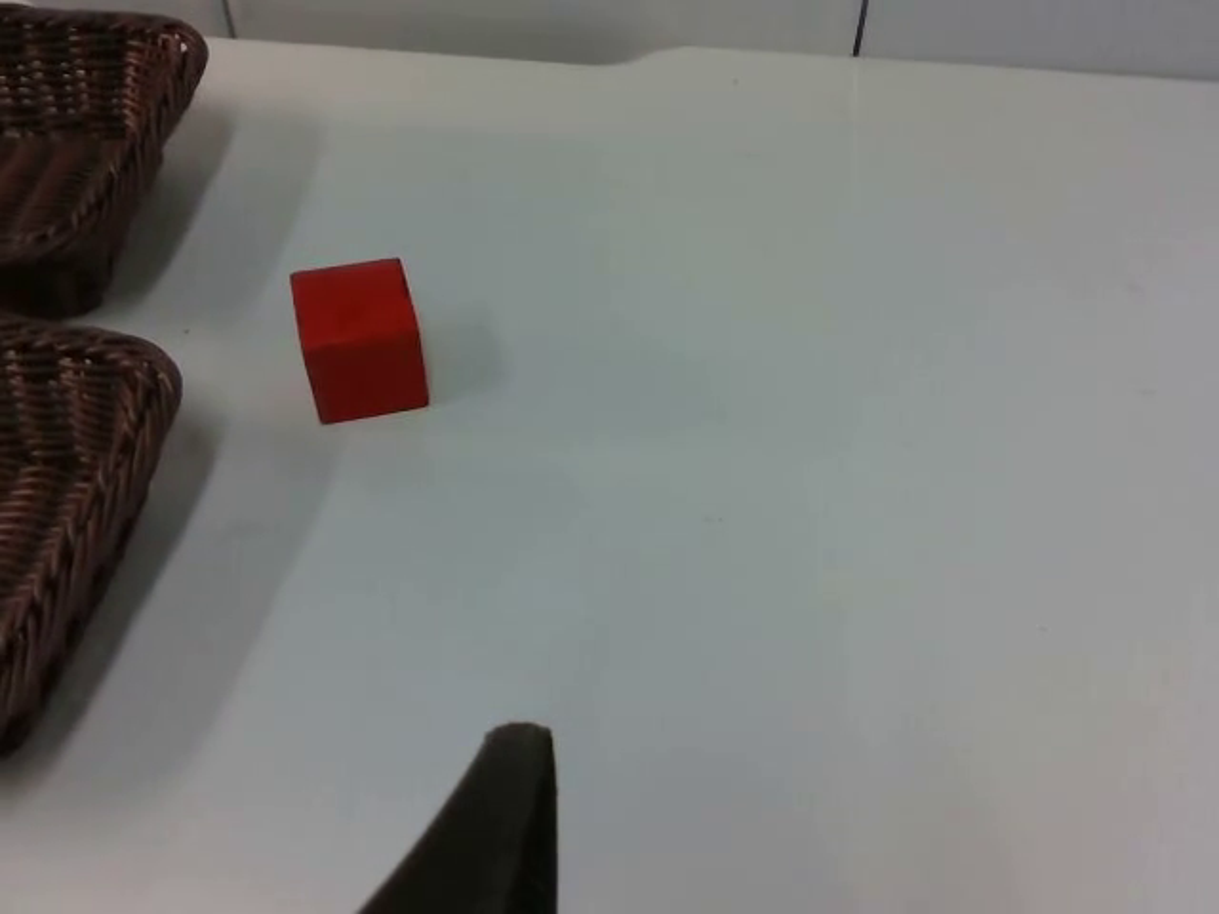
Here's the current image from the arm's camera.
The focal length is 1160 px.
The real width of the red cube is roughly 2 inches.
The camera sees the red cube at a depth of 19 inches.
